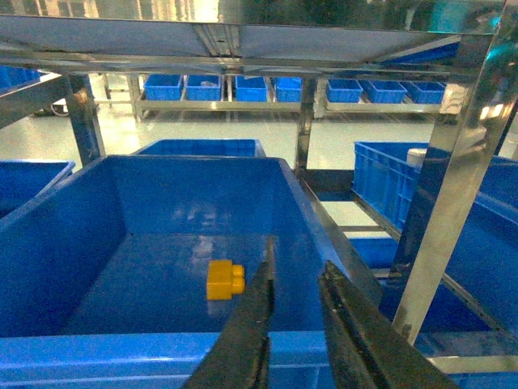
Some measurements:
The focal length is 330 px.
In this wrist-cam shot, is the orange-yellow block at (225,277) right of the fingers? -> no
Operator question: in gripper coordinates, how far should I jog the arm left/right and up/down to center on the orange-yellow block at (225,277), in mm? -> left: 68 mm, then down: 282 mm
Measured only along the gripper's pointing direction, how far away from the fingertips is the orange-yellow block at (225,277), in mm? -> 294 mm
